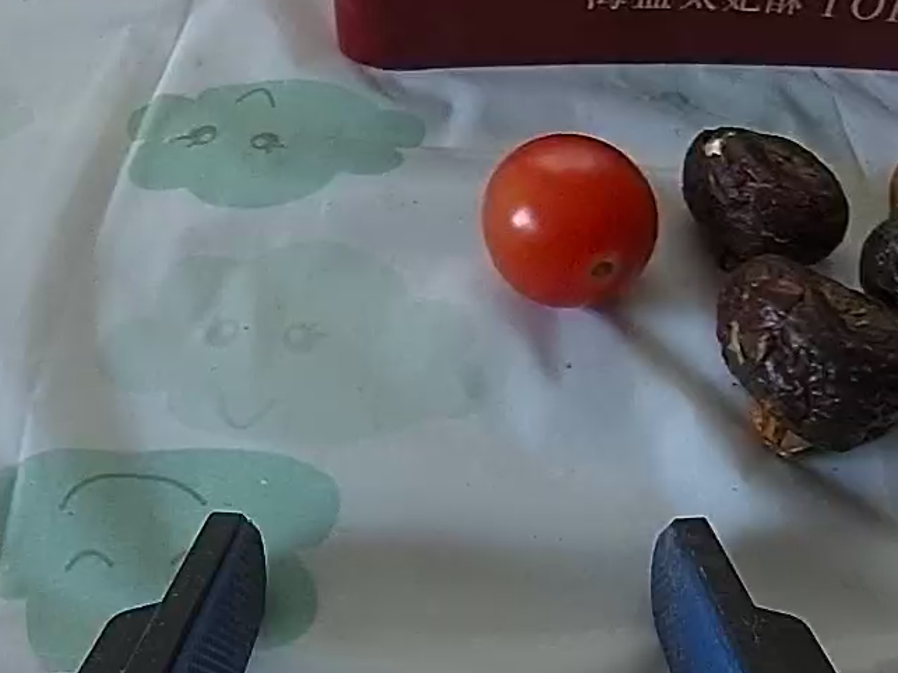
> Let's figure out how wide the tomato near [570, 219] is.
3.1 cm.
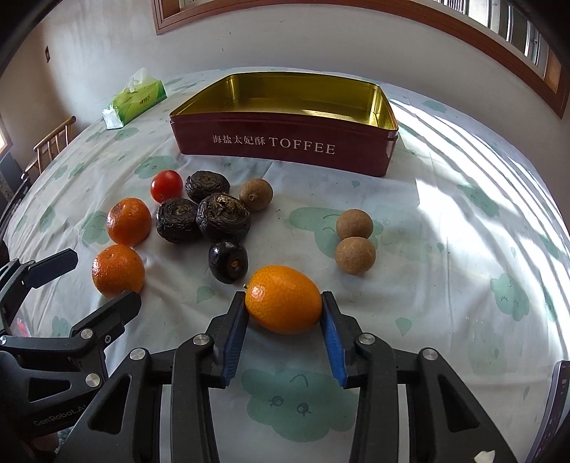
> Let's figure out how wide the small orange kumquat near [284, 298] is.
4.0 cm.
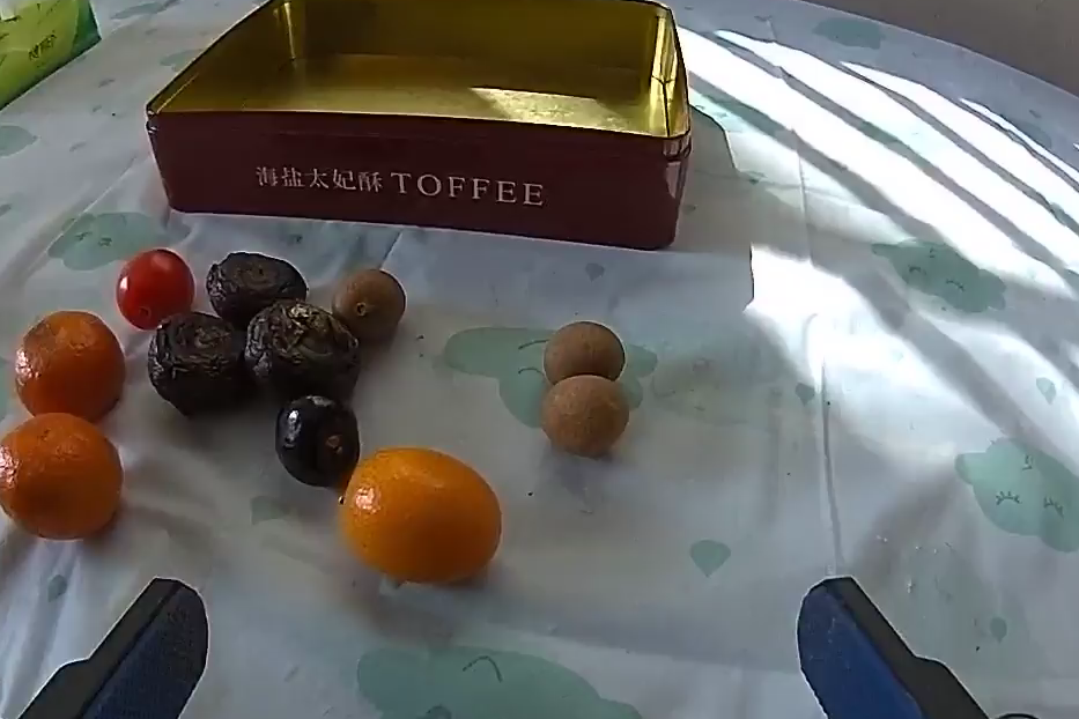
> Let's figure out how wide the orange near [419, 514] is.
4.2 cm.
